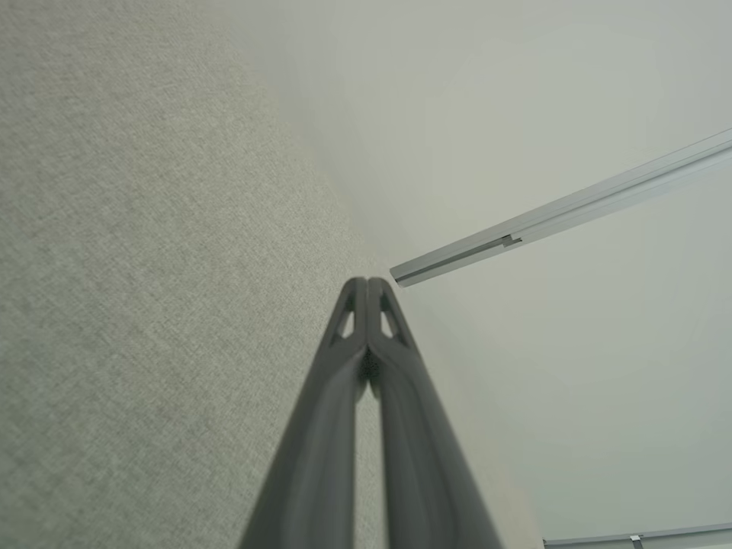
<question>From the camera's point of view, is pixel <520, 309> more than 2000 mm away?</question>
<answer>no</answer>
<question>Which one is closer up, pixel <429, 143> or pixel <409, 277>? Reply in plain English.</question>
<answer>Between pixel <409, 277> and pixel <429, 143>, the nearer to the camera turns out to be pixel <429, 143>.</answer>
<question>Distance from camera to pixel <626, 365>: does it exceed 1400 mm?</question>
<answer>no</answer>
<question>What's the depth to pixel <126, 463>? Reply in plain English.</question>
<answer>Pixel <126, 463> sits 143 mm from the camera.</answer>
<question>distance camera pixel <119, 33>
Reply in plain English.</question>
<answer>From the lens, pixel <119, 33> is about 217 mm away.</answer>
